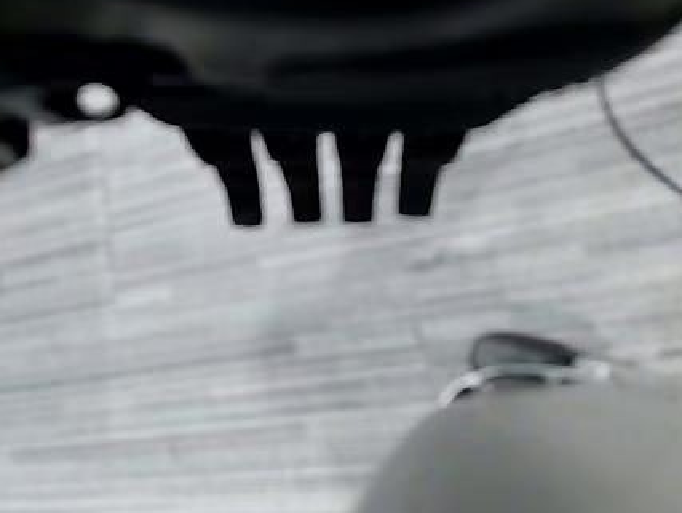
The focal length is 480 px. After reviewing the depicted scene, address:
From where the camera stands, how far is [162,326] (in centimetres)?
75.6

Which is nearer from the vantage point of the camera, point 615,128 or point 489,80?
point 489,80

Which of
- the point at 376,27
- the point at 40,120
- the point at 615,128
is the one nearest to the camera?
the point at 376,27

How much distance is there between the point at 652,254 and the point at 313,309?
43.3 centimetres

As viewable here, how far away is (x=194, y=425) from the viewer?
29.16 inches

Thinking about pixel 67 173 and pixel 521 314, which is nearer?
pixel 521 314

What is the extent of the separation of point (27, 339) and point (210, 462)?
0.386 metres

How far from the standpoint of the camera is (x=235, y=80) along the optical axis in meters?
0.064

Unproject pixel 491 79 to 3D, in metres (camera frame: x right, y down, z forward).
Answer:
(0.020, -0.024, 0.063)

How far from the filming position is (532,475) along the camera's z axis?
142 millimetres

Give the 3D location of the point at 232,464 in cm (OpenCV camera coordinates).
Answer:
(-15.8, 30.1, 72.1)

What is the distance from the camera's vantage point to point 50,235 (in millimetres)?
825

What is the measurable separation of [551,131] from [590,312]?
0.229 meters

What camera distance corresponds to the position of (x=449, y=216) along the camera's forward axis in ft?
2.060

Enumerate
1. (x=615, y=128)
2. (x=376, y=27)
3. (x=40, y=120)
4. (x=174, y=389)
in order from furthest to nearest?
(x=174, y=389)
(x=615, y=128)
(x=40, y=120)
(x=376, y=27)

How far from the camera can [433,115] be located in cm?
7.4

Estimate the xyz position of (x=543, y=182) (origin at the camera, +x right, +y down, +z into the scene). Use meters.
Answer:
(0.257, -0.094, 0.594)

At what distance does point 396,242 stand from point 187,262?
0.327m

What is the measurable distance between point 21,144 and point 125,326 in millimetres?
706

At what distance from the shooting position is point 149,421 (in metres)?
0.764

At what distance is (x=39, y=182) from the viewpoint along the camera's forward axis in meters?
0.835

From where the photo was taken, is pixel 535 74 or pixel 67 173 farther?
pixel 67 173

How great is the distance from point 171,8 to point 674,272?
64.6 cm
